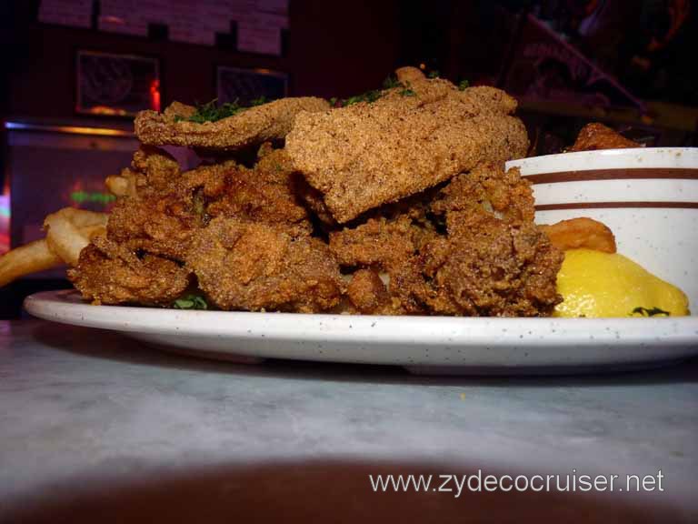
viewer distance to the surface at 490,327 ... 337 mm.
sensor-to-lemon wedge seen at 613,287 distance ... 396 mm.
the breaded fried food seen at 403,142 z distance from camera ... 430 mm.
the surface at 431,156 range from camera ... 433 mm.
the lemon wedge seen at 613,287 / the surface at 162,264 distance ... 221 mm.
